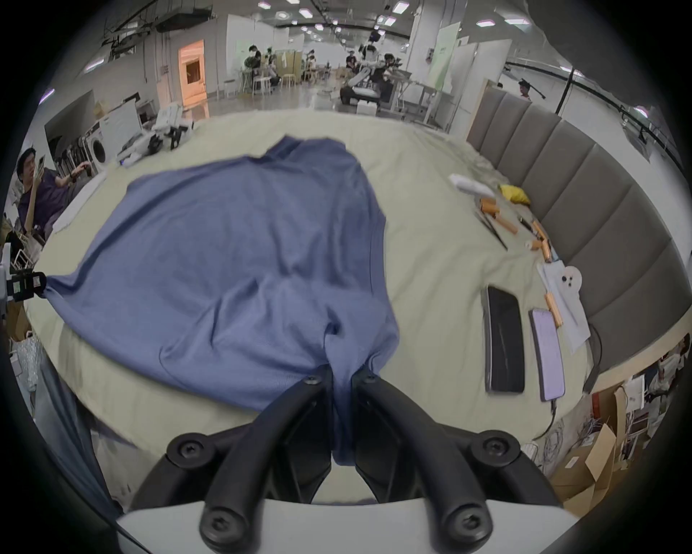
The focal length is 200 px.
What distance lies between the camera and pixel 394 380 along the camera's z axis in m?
0.196

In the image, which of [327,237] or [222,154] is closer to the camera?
[327,237]

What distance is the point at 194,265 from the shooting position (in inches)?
9.26

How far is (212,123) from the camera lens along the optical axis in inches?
23.59

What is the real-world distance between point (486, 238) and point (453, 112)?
3.325 meters

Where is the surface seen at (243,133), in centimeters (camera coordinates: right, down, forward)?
(-33.5, -46.7, 50.4)

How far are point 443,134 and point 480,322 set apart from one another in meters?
0.953

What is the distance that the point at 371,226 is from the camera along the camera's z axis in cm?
29.9

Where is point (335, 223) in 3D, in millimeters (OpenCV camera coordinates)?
(-16, -80, 296)

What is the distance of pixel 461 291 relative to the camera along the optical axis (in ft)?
0.877

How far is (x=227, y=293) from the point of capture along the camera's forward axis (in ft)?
0.702

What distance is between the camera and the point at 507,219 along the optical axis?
406 mm

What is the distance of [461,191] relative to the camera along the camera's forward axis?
429 millimetres

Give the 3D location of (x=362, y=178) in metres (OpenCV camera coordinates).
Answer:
(0.030, -0.189, 0.361)

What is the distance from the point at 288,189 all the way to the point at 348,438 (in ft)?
1.203

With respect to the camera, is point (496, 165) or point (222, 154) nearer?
point (222, 154)

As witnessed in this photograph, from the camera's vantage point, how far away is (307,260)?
0.837ft

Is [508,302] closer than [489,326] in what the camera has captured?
No

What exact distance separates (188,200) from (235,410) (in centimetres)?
37.4

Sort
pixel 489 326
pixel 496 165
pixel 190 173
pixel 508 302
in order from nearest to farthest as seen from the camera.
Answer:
pixel 489 326
pixel 508 302
pixel 190 173
pixel 496 165

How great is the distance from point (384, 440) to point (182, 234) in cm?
36.9

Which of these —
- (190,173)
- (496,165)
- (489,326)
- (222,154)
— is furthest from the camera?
(496,165)

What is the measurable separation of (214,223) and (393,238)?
286mm
